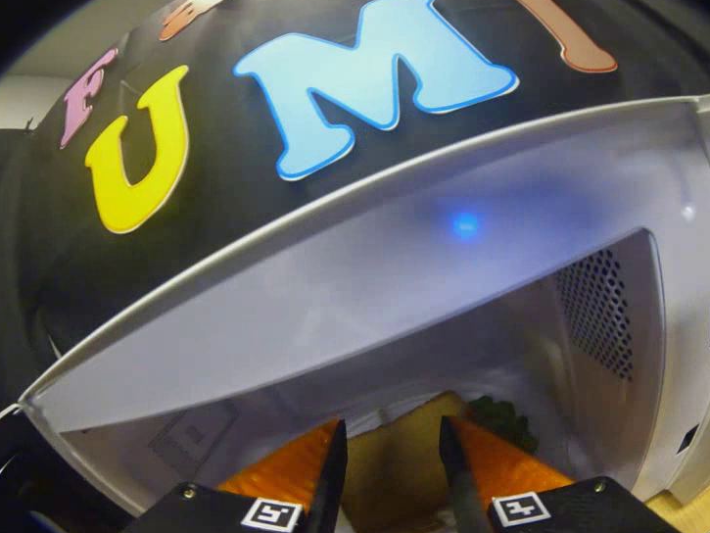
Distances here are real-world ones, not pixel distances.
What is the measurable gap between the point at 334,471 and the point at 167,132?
0.560 metres

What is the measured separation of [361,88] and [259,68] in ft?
0.568

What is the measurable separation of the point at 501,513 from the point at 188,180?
1.723ft

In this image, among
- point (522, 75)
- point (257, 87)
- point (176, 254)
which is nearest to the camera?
point (522, 75)

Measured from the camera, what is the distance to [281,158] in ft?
1.311

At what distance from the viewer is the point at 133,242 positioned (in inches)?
18.14

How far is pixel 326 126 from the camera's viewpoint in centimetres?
38.1

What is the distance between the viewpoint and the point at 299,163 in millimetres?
396

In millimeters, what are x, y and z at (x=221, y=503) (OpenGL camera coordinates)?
(-42, -76, -62)

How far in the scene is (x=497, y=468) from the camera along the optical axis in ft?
0.264

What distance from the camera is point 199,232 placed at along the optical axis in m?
0.438

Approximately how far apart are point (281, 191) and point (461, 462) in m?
0.398

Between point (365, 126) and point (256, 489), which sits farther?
point (365, 126)

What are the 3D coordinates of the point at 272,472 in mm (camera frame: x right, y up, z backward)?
(-32, -83, -89)

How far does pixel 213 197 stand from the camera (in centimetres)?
42.5

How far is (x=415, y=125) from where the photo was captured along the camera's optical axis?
365 millimetres

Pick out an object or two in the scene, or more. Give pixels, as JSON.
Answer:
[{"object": "perforated vent panel", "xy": [597, 314]}]

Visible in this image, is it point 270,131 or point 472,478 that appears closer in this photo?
point 472,478
